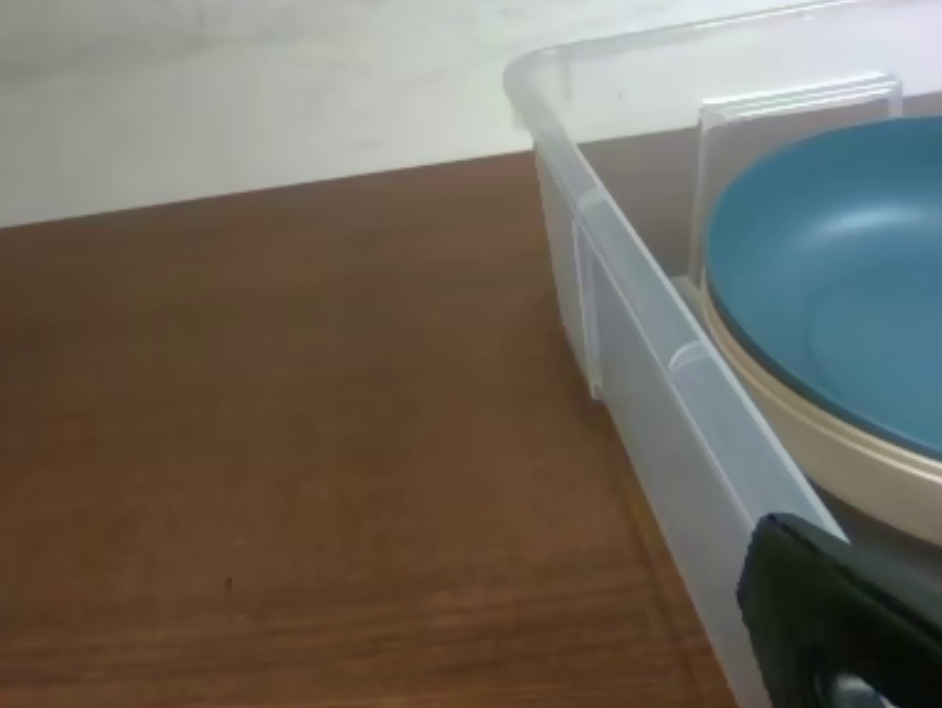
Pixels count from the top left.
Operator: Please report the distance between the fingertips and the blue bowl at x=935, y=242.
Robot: about 14.0 inches
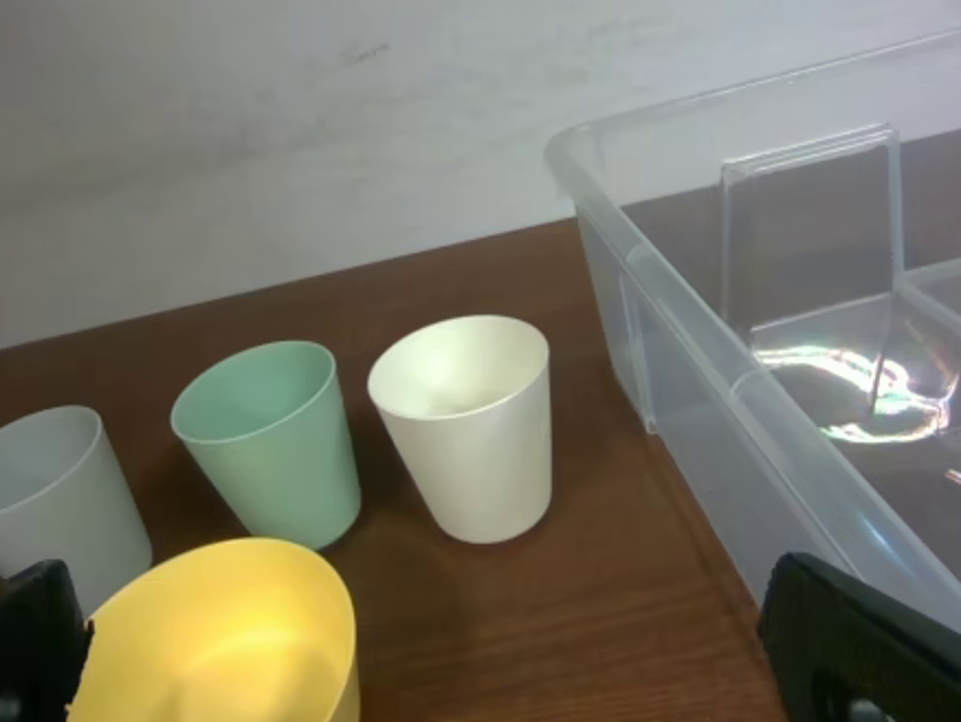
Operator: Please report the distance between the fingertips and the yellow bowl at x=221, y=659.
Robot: about 9.4 inches
